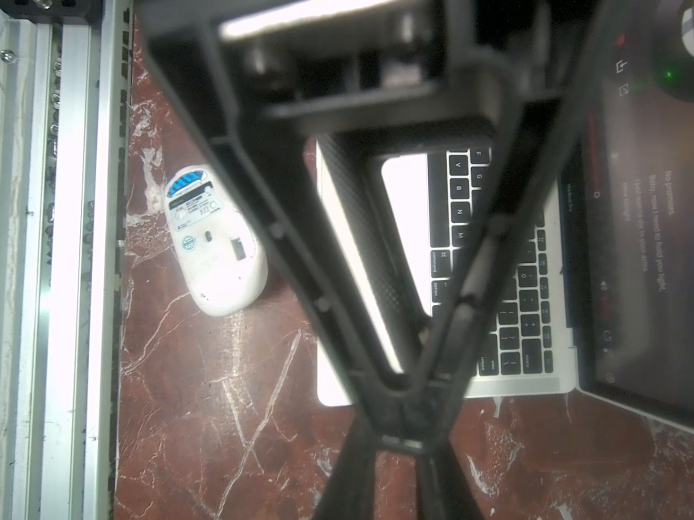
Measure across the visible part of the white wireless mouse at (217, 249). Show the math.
Actual size ~ 10.9 cm
Opposite edges: (181, 169), (243, 307)
Apparent size = sqrt((243 - 181)**2 + (307 - 169)**2) = 151 px
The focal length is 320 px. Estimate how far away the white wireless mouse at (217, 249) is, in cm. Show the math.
Depth = focal length * actual size / apparent size = 320 * 10.9 / 151 = 23.1 cm
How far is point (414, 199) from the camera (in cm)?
26.9
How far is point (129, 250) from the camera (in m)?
0.259
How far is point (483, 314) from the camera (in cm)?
5.1
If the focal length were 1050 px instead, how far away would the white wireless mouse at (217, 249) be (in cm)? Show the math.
Depth = focal length * actual size / apparent size = 1050 * 10.9 / 151 = 75.8 cm
